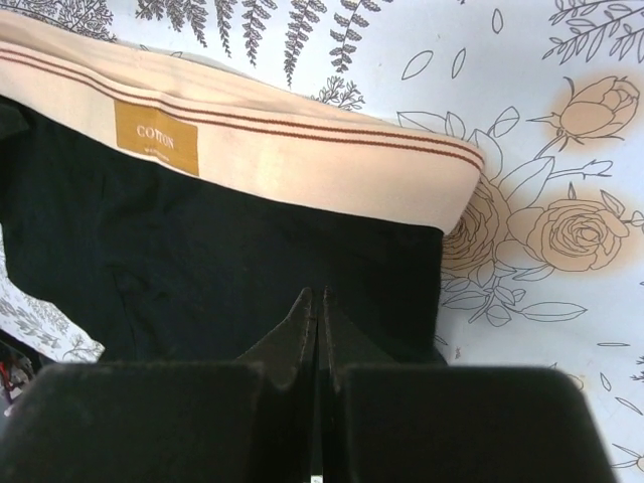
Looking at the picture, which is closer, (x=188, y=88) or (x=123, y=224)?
(x=188, y=88)

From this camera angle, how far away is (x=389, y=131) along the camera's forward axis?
0.139 metres

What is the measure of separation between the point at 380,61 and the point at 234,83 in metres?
0.063

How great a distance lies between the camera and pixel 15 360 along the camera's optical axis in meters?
0.417

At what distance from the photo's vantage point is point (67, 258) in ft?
0.887

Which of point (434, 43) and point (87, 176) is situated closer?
point (434, 43)

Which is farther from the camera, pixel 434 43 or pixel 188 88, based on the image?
pixel 188 88

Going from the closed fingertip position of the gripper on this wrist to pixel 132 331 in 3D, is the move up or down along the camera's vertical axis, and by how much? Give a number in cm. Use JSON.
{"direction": "down", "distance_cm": 4.0}

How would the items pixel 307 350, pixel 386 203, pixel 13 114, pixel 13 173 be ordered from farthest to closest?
pixel 13 173
pixel 13 114
pixel 386 203
pixel 307 350

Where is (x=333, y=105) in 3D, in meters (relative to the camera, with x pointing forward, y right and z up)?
(0.151, 0.004, 0.054)

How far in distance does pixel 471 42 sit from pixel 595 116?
0.140ft

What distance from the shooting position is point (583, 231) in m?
0.129

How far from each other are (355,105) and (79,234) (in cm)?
20.6

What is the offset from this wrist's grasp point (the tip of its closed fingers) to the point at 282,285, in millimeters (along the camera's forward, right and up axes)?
(39, -18, 0)

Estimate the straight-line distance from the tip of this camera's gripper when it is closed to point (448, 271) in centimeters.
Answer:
5.2

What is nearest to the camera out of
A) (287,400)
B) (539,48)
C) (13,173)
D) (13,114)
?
(287,400)

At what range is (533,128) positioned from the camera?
0.405 ft

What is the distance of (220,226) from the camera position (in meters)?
0.193

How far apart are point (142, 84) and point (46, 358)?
343 mm

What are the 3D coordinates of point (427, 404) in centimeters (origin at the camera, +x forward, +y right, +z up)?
(3.2, 0.9, -1.3)

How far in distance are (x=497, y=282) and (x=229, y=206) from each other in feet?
0.394

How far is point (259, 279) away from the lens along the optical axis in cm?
19.4

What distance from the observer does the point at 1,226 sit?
29.5 centimetres

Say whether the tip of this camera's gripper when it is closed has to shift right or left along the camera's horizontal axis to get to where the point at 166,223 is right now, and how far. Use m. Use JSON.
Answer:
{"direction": "left", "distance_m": 0.083}

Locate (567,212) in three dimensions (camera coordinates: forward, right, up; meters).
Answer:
(0.129, 0.080, 0.011)

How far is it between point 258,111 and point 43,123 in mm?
157

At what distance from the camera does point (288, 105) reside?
0.156 meters
